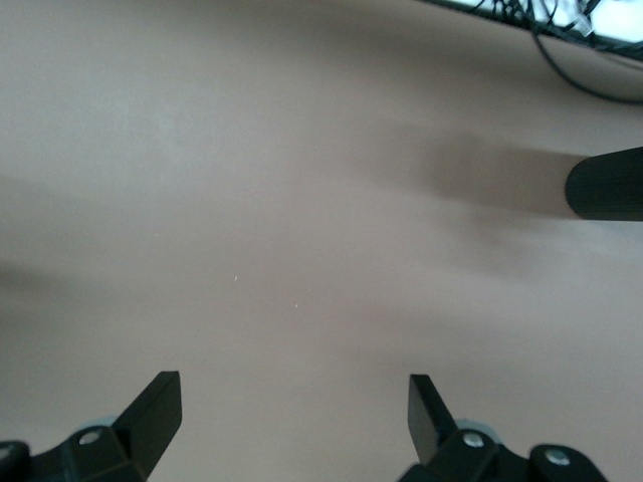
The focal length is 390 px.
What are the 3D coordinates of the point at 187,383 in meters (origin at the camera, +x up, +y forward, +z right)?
(-0.212, 0.584, -0.206)

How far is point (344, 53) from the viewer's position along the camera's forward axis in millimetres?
557

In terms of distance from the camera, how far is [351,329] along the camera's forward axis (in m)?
0.587

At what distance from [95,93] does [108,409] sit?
465 mm

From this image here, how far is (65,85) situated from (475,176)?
606 millimetres

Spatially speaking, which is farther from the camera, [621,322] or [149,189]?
[621,322]

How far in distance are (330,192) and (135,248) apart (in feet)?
0.974

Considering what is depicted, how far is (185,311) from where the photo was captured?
57.6 centimetres

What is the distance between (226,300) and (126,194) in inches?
8.35

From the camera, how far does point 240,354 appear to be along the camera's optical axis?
22.97 inches

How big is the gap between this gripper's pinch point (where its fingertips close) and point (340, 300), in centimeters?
42.1

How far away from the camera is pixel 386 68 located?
561 mm

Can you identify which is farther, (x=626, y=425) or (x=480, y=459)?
(x=626, y=425)

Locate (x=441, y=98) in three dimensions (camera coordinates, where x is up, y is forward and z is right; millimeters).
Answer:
(211, 567, 172)

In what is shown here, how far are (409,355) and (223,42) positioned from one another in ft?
1.757

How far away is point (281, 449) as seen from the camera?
596mm

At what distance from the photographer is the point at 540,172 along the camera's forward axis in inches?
22.84

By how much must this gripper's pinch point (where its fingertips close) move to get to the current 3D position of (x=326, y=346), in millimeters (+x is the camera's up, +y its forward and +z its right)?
(-98, 423, 14)

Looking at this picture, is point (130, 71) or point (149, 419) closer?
point (149, 419)

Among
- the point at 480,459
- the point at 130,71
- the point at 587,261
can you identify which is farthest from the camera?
the point at 587,261

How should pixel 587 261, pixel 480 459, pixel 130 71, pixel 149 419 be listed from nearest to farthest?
1. pixel 480 459
2. pixel 149 419
3. pixel 130 71
4. pixel 587 261

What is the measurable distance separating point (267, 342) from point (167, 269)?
0.603 feet

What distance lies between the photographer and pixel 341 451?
60.0 centimetres

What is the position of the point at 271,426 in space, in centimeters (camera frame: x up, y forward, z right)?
(-28.2, 59.3, -8.0)

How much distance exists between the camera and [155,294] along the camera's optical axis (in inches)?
22.53

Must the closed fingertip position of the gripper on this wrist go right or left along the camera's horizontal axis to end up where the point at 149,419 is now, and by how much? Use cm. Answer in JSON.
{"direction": "left", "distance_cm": 4.4}

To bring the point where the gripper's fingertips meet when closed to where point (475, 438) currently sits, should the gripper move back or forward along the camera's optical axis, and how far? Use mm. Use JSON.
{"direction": "back", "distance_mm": 60}
